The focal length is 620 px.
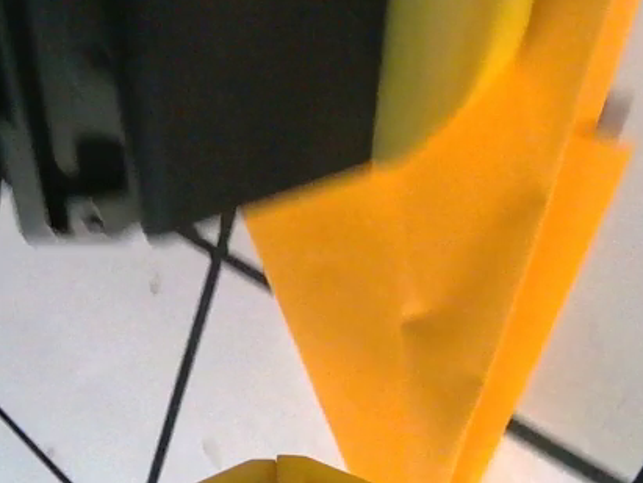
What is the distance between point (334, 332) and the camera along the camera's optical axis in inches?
5.35

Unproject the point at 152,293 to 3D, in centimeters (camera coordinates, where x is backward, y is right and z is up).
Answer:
(-16.6, -4.6, -1.4)

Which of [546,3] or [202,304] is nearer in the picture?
[546,3]

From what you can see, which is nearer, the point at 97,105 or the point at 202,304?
the point at 97,105

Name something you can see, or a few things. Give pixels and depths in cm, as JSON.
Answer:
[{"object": "paper plane", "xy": [466, 321], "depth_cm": 11.9}]

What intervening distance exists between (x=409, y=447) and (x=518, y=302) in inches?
1.48

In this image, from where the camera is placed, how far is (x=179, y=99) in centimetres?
7.8

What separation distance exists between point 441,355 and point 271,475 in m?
0.051

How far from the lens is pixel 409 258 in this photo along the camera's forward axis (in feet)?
0.410

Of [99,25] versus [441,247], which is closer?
[99,25]

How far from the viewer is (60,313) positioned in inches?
7.47

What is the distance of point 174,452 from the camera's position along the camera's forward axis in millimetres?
166

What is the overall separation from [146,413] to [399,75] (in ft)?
0.419

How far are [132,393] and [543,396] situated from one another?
4.46 inches

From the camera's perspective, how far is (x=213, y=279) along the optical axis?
15.4 cm

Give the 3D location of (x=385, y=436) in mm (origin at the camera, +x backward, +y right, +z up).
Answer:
(-130, 13, -41)

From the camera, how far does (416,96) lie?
3.39 inches

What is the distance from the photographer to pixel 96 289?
0.179 meters
